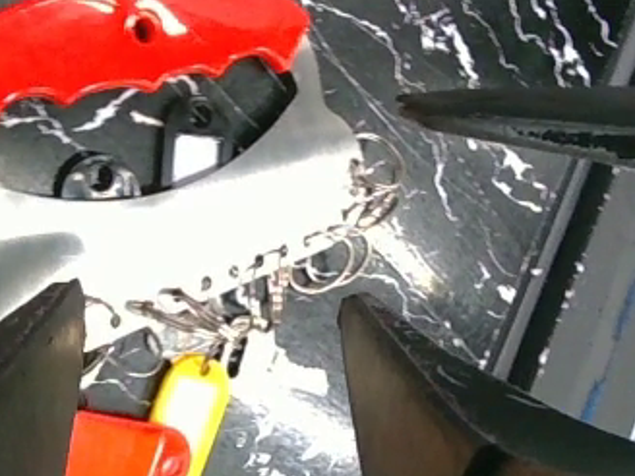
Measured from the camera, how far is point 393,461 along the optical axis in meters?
0.117

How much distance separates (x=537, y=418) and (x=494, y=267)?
24.9cm

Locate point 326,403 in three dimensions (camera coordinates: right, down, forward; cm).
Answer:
(0.2, 5.7, 26.5)

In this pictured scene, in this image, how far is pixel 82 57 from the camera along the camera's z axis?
0.175 metres

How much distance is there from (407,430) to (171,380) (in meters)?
0.116

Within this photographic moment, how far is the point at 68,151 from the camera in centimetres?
18.2

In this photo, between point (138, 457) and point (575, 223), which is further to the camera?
point (575, 223)

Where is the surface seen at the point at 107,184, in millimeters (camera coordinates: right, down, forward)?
(-54, -14, 191)

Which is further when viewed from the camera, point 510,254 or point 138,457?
point 510,254

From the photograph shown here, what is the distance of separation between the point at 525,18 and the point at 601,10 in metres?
0.070

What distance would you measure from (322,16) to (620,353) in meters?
0.285

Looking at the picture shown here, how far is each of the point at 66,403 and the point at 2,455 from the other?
38 mm

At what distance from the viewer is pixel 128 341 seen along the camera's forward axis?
0.664 ft

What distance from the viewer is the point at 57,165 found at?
7.09 inches

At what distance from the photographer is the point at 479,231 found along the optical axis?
32.2 cm

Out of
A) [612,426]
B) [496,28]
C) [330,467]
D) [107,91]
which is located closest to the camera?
[107,91]

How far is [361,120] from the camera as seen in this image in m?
0.260

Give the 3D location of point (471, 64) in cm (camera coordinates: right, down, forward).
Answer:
(6.0, -6.8, 30.3)

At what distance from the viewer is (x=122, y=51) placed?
0.183 meters

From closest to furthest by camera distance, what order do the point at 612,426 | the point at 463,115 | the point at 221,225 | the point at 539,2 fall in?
the point at 463,115 < the point at 221,225 < the point at 539,2 < the point at 612,426

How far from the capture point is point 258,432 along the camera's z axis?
0.243 metres

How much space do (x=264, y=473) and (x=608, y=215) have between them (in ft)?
0.799
